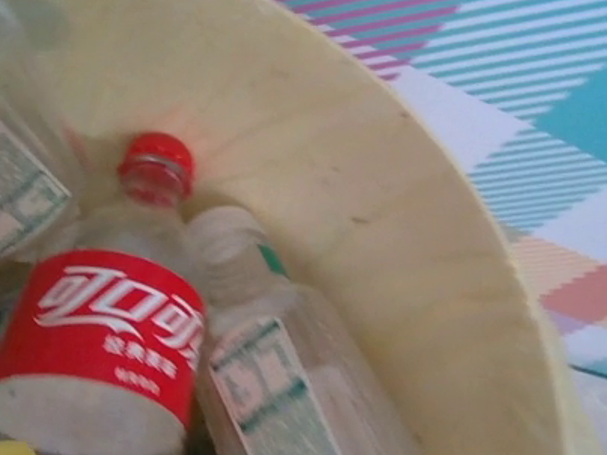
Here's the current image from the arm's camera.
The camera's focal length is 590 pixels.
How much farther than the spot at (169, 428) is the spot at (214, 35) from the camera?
Seen from the camera, the spot at (214, 35) lies further off than the spot at (169, 428) by about 1.4 inches.

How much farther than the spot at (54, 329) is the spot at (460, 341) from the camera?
Seen from the camera, the spot at (460, 341) lies further off than the spot at (54, 329) by about 2.0 inches.

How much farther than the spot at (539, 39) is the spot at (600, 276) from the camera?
Seen from the camera, the spot at (600, 276) lies further off than the spot at (539, 39) by about 7.8 inches.

